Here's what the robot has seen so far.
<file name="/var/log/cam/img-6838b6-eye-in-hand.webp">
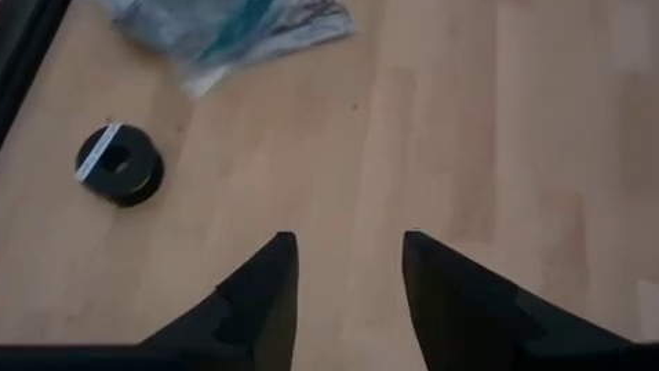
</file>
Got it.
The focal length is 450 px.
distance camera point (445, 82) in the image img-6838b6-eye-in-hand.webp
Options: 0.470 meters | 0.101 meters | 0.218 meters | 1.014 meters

0.470 meters

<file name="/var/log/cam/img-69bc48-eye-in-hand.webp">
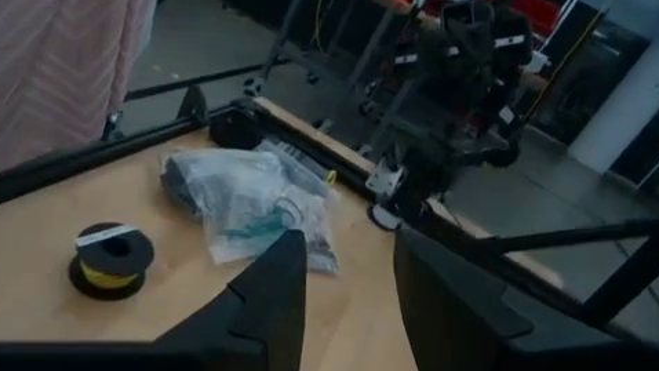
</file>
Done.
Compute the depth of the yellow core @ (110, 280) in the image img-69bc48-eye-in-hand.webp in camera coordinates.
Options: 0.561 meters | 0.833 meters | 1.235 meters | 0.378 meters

0.378 meters

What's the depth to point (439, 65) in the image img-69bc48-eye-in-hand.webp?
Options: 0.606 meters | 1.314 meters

0.606 meters

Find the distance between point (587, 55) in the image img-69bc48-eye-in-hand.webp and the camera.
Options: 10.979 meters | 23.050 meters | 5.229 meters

5.229 meters

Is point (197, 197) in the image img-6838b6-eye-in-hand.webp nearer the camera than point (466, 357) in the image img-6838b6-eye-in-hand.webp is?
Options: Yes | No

No

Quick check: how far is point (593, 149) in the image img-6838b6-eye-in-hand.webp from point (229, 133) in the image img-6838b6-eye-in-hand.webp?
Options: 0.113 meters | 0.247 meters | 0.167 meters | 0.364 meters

0.364 meters

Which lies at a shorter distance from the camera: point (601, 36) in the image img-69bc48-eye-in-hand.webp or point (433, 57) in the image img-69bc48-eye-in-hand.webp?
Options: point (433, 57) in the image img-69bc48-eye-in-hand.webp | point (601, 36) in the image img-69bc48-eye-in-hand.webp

point (433, 57) in the image img-69bc48-eye-in-hand.webp

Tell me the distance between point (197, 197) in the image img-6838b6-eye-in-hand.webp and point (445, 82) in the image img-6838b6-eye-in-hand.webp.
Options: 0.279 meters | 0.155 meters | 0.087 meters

0.279 meters

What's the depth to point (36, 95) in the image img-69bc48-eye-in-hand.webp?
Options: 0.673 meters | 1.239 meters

1.239 meters

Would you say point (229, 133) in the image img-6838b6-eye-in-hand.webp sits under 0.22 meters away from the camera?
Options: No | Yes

No

